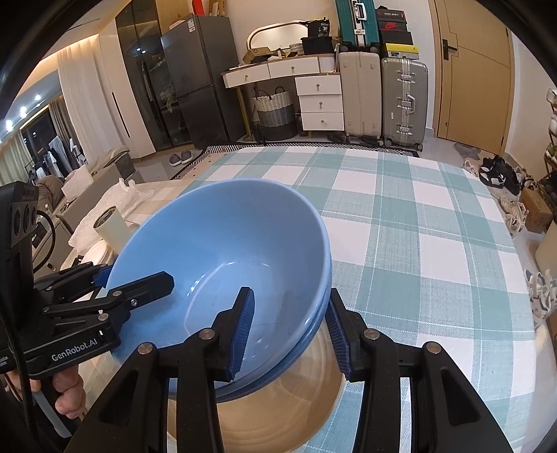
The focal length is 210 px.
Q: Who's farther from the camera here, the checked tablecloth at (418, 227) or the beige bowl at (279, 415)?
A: The checked tablecloth
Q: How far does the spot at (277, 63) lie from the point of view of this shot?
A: 1329 mm
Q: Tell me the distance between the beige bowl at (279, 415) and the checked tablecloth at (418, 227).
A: 327 mm
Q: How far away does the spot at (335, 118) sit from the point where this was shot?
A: 1604 mm
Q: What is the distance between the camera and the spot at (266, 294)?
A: 177 mm
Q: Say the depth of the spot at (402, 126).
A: 1401 mm
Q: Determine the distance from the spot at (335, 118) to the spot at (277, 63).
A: 710 mm
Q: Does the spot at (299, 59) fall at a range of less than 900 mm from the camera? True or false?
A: False
